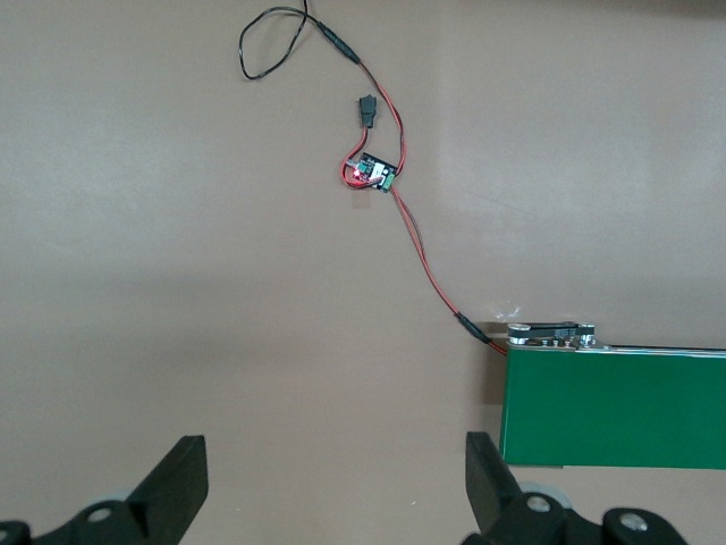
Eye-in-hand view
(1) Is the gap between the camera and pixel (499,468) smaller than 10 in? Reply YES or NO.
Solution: YES
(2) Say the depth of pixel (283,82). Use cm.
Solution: About 55 cm
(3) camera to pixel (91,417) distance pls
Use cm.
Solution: About 60 cm
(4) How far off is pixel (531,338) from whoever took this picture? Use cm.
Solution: About 54 cm
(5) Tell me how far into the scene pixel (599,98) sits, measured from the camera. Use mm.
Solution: About 565 mm
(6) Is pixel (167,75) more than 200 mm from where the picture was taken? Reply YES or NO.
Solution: YES
